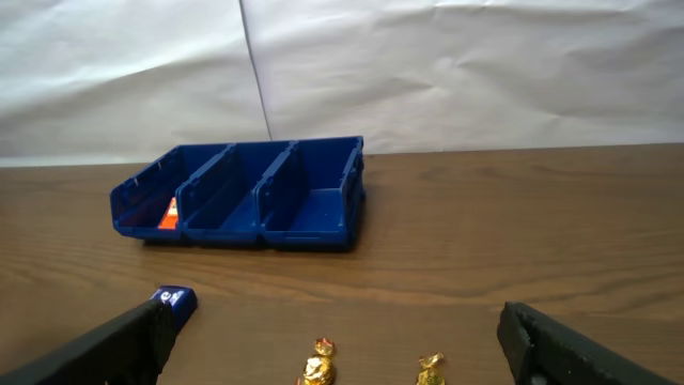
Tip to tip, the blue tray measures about 310 millimeters.
